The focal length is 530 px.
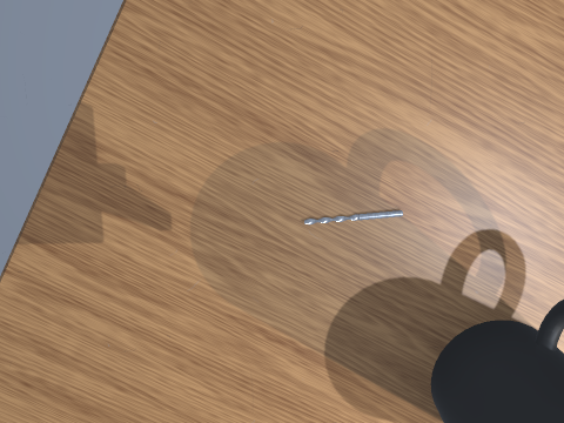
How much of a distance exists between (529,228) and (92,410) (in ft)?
0.849

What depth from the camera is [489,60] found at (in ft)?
0.851

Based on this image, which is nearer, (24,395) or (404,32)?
(404,32)

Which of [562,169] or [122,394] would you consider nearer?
[562,169]

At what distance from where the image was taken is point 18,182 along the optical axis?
1.056 metres

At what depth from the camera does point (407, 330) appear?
0.952ft

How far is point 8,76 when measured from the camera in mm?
1012

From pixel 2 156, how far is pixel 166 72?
0.926 m

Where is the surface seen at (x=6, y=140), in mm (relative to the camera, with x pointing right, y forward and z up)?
(-536, 1038, 138)

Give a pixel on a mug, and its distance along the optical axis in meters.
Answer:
(541, 375), 0.233 meters

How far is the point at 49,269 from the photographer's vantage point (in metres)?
0.282

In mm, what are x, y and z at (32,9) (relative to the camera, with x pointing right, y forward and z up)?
(-461, 986, 373)

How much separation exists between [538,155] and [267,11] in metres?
0.154

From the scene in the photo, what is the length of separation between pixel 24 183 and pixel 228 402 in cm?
91.2

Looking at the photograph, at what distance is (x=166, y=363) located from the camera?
0.294 metres

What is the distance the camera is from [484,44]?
258mm

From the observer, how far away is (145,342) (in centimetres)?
29.1
